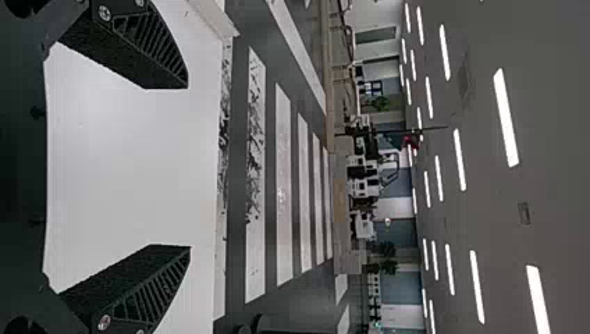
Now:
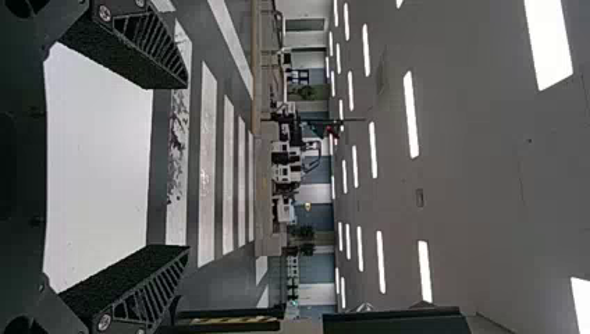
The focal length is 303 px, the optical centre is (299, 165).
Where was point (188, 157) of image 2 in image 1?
[265, 177]
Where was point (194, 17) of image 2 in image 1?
[266, 42]
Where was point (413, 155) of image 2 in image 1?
[512, 163]
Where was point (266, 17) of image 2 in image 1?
[336, 33]
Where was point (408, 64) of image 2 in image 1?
[496, 64]
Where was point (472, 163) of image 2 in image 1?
out of view
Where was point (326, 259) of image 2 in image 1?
[410, 278]
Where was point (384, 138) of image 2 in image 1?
[473, 146]
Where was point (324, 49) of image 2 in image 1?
[397, 57]
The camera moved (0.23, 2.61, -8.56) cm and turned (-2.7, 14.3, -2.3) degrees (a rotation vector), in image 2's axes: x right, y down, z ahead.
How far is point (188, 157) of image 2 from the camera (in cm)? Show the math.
In image 1: (265, 177)
Lens distortion: small
Without the rotation = (265, 177) rotated by (2.7, -14.3, 2.3) degrees = (184, 160)
Parallax in x = 184 − 188 = -4 px, too small to triangulate
Estimated depth ≈ 289.6 cm
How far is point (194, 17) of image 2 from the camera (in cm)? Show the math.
In image 1: (266, 42)
Lens distortion: small
Without the rotation = (266, 42) rotated by (2.7, -14.3, 2.3) degrees = (190, 14)
Parallax in x = 190 − 194 = -4 px, too small to triangulate
Estimated depth ≈ 316.4 cm
